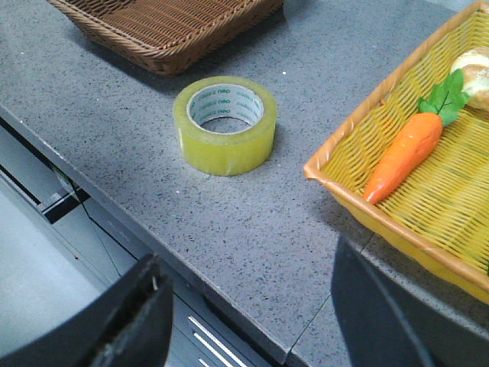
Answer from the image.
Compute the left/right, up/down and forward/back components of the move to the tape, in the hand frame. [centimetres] 3.5 centimeters left, 0.2 centimeters up, 34.0 centimeters forward
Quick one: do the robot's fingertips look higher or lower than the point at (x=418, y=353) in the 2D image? higher
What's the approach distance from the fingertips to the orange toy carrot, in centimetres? 27.8 centimeters
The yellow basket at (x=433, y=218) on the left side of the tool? no
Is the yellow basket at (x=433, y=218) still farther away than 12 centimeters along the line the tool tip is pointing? yes
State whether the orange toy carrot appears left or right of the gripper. right
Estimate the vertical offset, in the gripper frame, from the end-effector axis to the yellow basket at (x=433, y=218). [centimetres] 9.7 centimeters down
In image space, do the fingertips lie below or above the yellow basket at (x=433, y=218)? below
